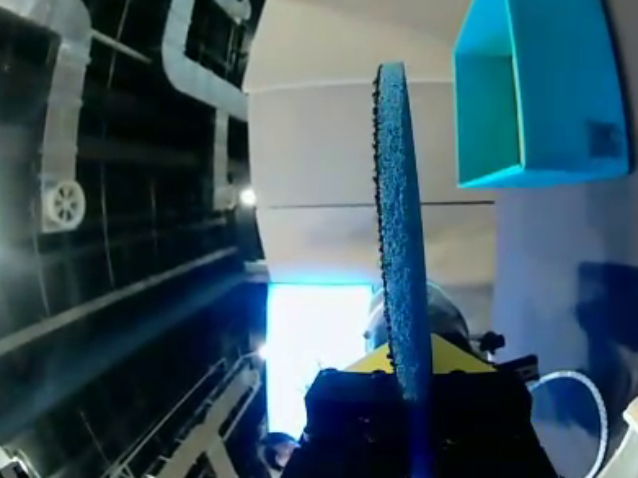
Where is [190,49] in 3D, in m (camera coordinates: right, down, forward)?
(-1.947, -2.439, 3.984)

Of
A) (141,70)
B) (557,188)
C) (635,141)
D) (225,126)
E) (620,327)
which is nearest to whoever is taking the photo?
(635,141)

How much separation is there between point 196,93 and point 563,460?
5066 mm

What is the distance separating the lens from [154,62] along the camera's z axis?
359.5cm

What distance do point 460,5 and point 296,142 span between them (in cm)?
127.9

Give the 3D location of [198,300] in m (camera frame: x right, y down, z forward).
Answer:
(-1.806, 0.900, 4.782)

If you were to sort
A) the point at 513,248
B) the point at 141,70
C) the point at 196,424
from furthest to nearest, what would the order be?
the point at 196,424 > the point at 141,70 > the point at 513,248

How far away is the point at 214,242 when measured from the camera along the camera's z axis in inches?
203.60

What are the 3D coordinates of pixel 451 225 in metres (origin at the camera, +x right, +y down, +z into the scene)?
(0.750, -0.071, 1.856)

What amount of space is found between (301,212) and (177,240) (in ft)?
10.08

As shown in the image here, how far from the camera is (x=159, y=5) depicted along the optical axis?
126.98 inches

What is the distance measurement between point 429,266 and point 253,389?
15.355 ft

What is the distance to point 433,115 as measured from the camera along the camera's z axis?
1635 millimetres

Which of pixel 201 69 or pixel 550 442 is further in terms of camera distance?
pixel 201 69

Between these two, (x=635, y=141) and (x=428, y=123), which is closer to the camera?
(x=635, y=141)

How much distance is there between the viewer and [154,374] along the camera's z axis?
12.598 feet

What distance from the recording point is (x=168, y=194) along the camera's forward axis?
429.7cm

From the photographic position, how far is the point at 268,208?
6.802ft

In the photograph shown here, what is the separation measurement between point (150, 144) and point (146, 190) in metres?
0.56

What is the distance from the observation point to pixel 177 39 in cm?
370.5

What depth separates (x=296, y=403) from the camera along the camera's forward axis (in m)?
1.88

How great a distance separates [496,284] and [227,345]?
5082 millimetres

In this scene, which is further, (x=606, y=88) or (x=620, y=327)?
(x=620, y=327)
